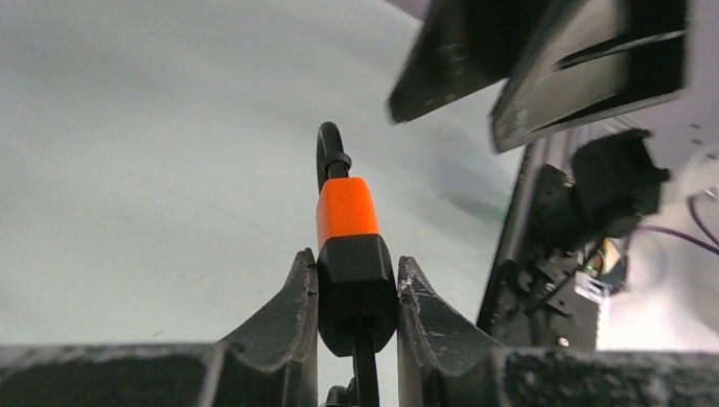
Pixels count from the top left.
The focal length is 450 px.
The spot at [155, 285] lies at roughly 363 mm from the camera.
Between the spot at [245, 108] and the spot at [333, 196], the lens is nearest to the spot at [333, 196].
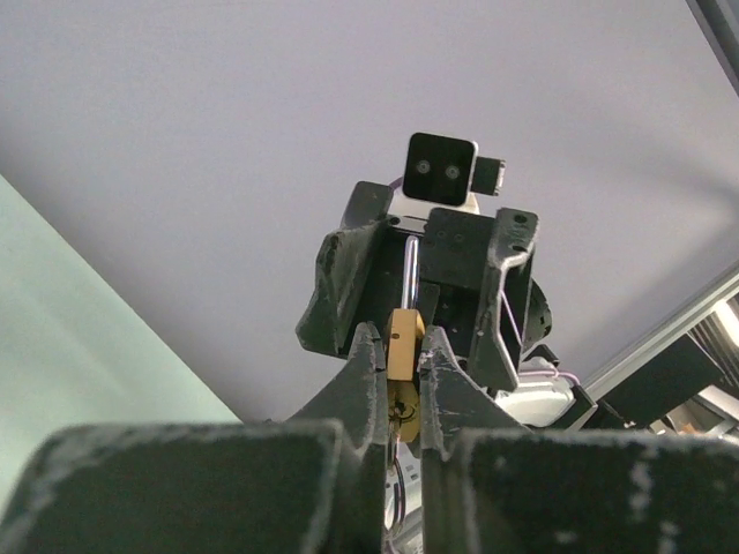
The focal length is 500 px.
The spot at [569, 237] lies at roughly 770 mm from the camera.
